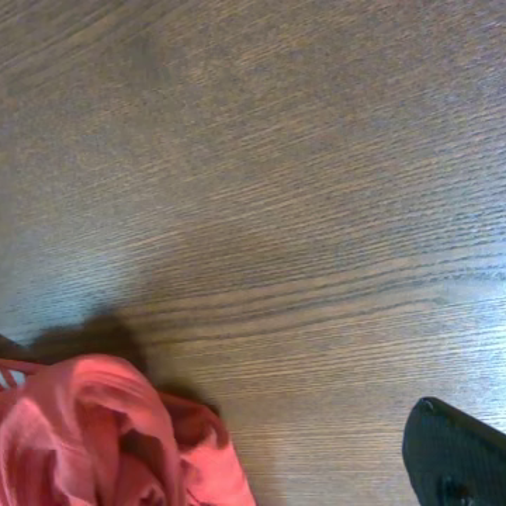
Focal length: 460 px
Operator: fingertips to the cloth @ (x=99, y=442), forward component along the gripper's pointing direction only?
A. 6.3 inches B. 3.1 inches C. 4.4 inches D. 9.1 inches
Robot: C
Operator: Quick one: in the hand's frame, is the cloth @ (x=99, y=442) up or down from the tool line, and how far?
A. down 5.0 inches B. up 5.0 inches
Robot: A
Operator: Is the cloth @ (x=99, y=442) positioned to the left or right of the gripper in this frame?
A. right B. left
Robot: B
